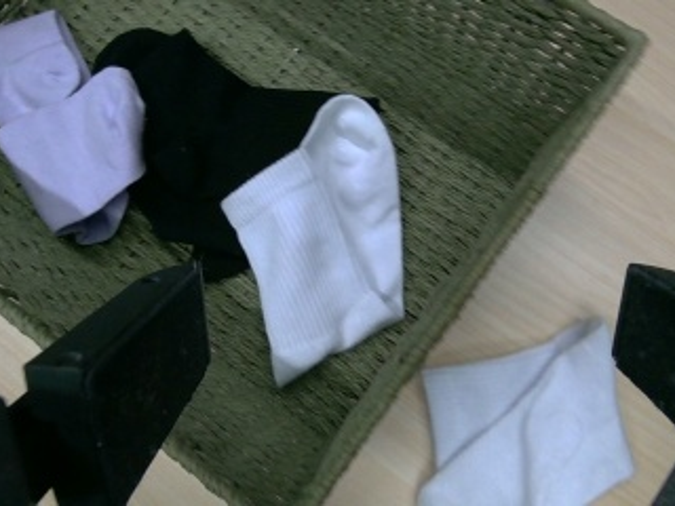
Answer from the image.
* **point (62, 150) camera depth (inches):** 11.9
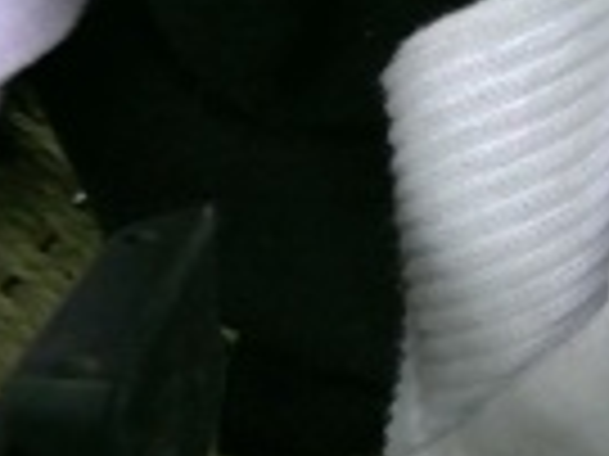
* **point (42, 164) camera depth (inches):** 6.9
